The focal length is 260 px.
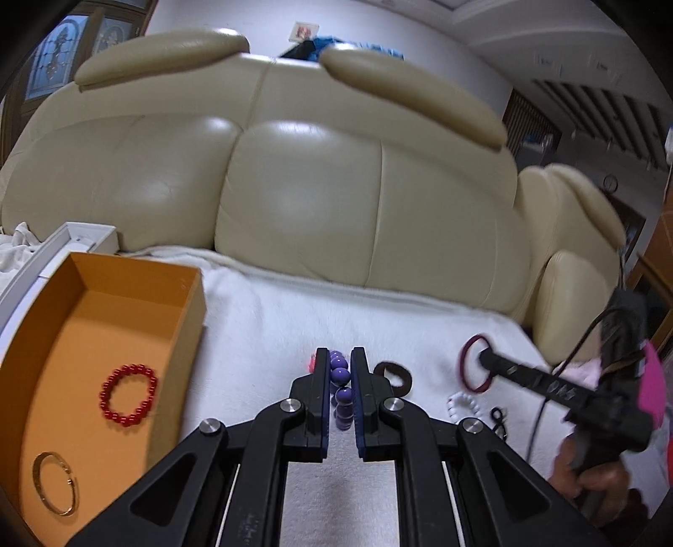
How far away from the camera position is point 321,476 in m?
0.170

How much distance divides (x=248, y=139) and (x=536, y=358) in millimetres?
687

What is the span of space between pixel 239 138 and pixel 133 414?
443 millimetres

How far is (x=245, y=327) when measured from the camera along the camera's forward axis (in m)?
0.278

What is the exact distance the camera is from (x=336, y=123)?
0.443 m

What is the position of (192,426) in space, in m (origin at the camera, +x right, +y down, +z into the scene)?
(-0.122, 0.115, 0.171)

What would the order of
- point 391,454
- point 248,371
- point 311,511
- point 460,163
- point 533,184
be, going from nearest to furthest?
1. point 391,454
2. point 311,511
3. point 248,371
4. point 460,163
5. point 533,184

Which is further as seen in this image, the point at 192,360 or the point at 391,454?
the point at 192,360

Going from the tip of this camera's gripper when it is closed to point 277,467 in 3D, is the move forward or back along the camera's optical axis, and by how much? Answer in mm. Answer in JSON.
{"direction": "back", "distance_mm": 82}

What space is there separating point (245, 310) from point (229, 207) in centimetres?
17.7

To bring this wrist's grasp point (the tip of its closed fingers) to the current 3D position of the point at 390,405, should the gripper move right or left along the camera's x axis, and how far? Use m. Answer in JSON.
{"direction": "right", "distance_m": 0.017}

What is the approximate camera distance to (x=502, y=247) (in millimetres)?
464

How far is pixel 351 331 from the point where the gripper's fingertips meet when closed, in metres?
0.191

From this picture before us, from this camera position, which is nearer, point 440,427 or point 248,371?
point 440,427

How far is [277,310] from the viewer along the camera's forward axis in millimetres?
317

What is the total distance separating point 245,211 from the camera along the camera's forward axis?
14.36 inches

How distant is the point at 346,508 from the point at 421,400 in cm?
14.7

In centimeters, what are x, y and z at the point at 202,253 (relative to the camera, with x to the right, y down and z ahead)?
(-20.2, -5.3, 35.2)

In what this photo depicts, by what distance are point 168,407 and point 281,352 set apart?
137mm

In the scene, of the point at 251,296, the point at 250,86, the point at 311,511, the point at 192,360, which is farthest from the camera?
the point at 250,86

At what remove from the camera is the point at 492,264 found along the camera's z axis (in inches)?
17.89

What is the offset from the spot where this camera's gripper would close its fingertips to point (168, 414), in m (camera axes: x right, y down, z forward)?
(-0.124, 0.058, 0.015)

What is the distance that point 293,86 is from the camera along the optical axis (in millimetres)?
415

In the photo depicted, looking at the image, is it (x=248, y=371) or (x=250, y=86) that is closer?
(x=248, y=371)

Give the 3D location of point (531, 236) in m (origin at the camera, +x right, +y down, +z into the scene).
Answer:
(0.547, -0.147, 0.564)

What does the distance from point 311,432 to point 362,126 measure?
53.8 centimetres

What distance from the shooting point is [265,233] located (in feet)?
1.204
